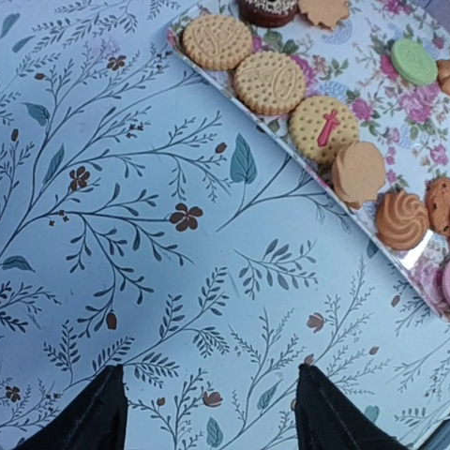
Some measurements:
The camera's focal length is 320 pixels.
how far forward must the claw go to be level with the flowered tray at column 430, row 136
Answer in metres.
0.145 metres
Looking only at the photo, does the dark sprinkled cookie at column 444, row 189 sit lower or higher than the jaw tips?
higher
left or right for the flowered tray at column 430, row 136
right
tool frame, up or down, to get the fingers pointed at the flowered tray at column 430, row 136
up
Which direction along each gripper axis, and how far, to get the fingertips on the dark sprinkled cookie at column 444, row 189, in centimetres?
16.8 centimetres right, then 2.7 centimetres up, then 11.7 centimetres forward
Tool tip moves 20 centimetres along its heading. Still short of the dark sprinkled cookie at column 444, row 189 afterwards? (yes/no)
no
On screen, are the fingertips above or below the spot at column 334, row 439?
above
